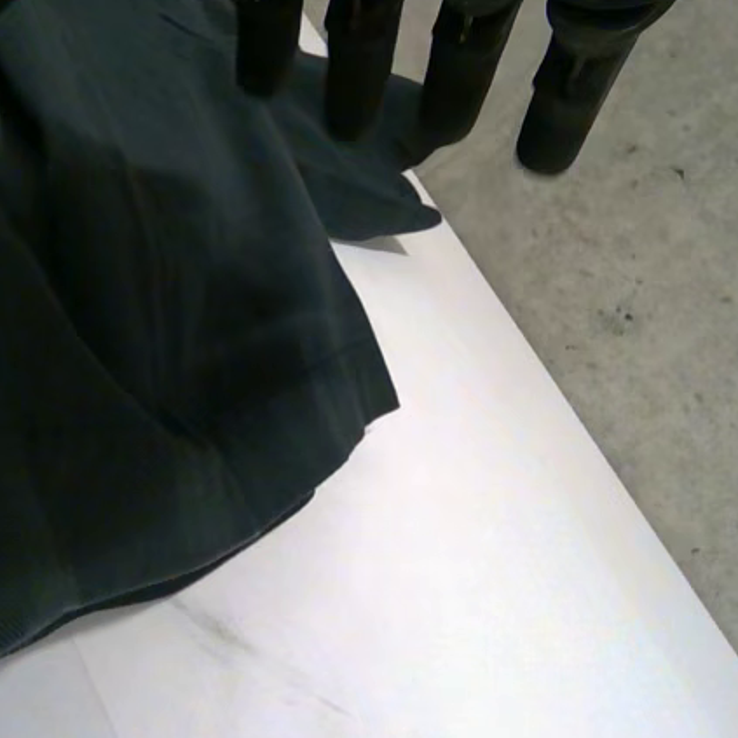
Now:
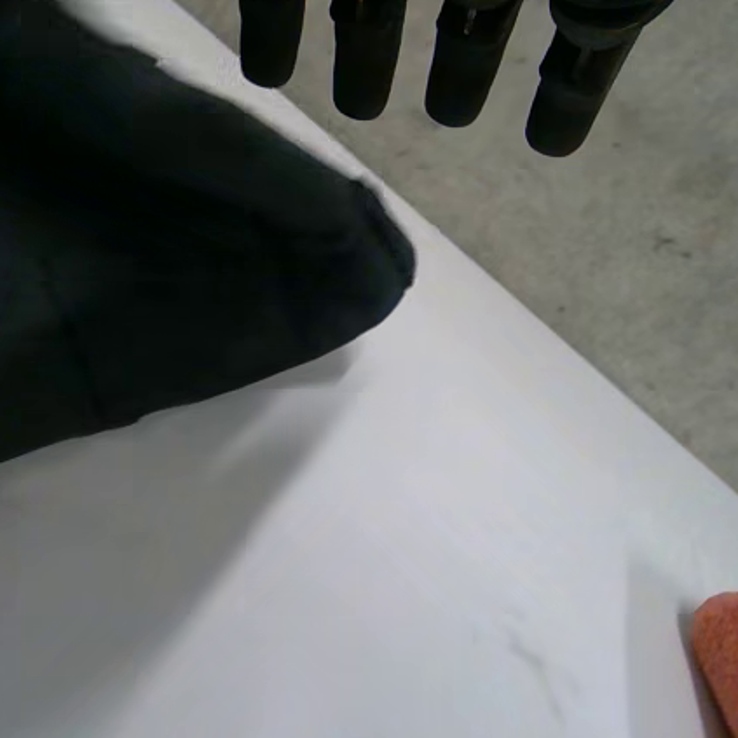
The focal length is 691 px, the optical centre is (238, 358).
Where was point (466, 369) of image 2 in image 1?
[604, 594]
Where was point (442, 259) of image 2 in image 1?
[589, 463]
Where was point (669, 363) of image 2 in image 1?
out of view
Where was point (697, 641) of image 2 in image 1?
out of view
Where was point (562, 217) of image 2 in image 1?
[723, 461]
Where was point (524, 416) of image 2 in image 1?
[651, 663]
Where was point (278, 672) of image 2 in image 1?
out of view
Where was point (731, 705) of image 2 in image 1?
out of view
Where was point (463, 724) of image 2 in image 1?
out of view
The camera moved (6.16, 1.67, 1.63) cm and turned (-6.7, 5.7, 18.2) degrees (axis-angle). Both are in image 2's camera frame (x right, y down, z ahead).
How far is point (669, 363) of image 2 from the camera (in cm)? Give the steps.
Same point in image 1: out of view, so can't triangulate
Depth by eye: about 56.5 cm
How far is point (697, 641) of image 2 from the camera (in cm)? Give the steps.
Same point in image 1: out of view, so can't triangulate
Depth by eye: about 32.4 cm
